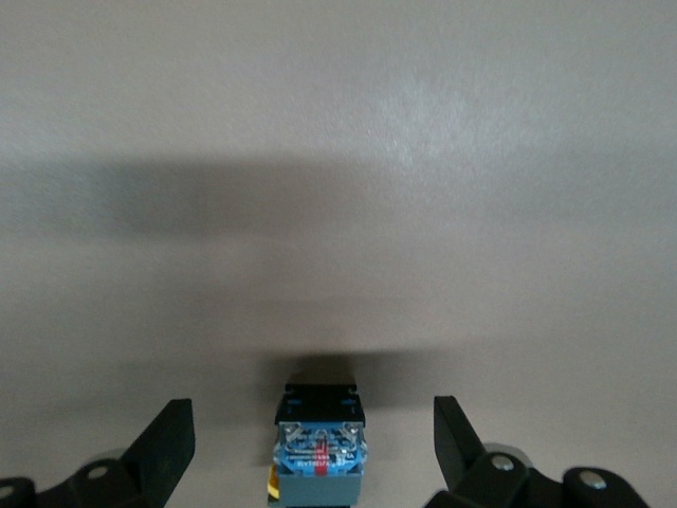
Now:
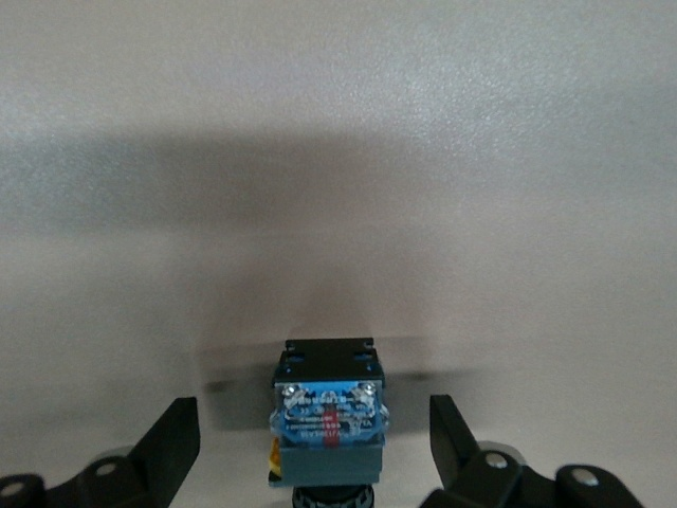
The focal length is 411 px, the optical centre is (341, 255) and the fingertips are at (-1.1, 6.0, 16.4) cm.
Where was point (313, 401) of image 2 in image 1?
[308, 437]
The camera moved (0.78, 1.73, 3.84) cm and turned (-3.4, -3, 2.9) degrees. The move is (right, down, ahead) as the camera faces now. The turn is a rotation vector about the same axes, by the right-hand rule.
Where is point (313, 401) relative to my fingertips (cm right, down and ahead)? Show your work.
Match in image 1: (308, 437)
Lens distortion: small
Corrected for the turn = (308, 437) rotated by (3.4, 3, -2.9) degrees = (339, 409)
Parallax in x = 339 - 313 = 26 px
Pixels from centre = 339 - 341 = -2 px
Depth = (focal length * move right - pixels from centre * move ahead) / parallax = (411 * 0.78 - (-2) * 3.84) / 26 = (320.58 - (-7.68)) / 26 = 328.26 / 26 = 12.6 cm
Right of the camera = (x - centre x) * depth / focal length = (313 - 341) * 12.6 / 411 = -0.9 cm
Down from the camera = (y - centre y) * depth / focal length = (401 - 255) * 12.6 / 411 = 4.5 cm
Offset = (right, down, depth) - fingertips = (-0.9, 4.5, 12.6) - (-1.1, 6.0, 16.4) = (0.2, -1.5, -3.8) cm
If I closed now, would that point be between the fingertips? no
